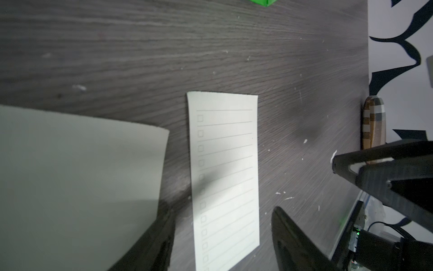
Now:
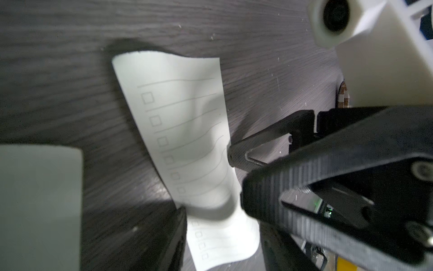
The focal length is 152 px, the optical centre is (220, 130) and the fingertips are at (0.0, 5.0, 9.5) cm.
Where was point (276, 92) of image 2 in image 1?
[299, 103]
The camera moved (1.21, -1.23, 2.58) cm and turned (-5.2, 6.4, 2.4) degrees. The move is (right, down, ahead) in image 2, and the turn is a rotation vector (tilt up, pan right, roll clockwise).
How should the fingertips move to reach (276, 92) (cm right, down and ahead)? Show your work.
Same point in image 1: (299, 103)
Lens distortion: small
With the camera's turn undone = (299, 103) rotated by (5.2, -6.4, -2.4) degrees = (278, 87)
Disparity in y = 87 - 92 = -5 px, too small to triangulate
Depth: about 16.1 cm
Right of the camera: about 5.9 cm
Down from the camera: about -3.8 cm
Offset = (right, down, depth) - fingertips = (5.9, -3.8, 16.1) - (0.0, 5.0, 9.5) = (5.9, -8.8, 6.6) cm
Would the fingertips close on that exact spot? no
